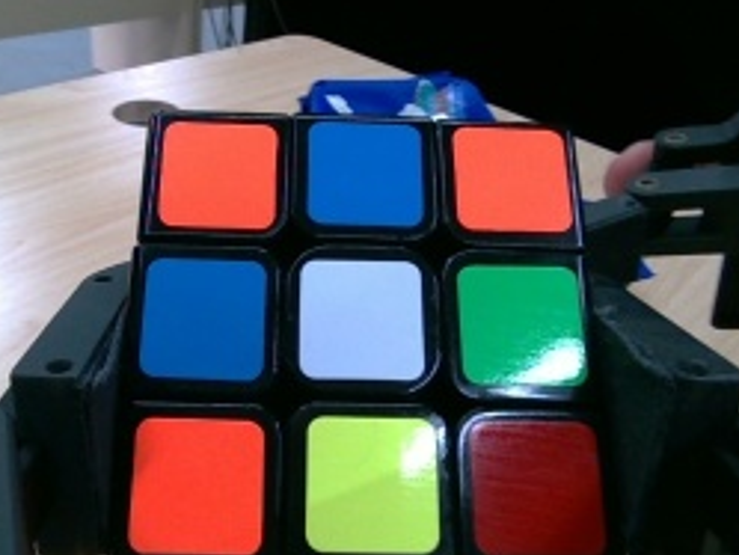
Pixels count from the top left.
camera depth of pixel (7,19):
1423 millimetres
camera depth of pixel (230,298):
84 millimetres
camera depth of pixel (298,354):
82 millimetres
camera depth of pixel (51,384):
65 millimetres
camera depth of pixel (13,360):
241 millimetres
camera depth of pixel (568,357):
84 millimetres
